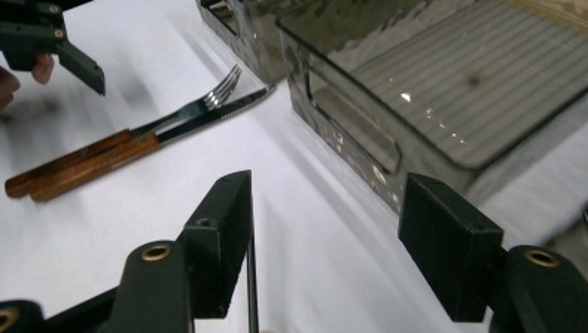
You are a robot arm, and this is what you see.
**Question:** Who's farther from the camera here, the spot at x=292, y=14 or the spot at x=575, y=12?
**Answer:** spot at x=575, y=12

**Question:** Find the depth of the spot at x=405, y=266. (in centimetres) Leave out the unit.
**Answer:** 18.2

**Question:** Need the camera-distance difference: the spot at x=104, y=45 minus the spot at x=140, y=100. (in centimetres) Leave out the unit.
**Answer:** 6.1

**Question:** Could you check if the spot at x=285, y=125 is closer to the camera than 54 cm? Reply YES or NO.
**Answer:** YES

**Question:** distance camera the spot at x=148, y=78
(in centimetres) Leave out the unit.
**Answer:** 31.3

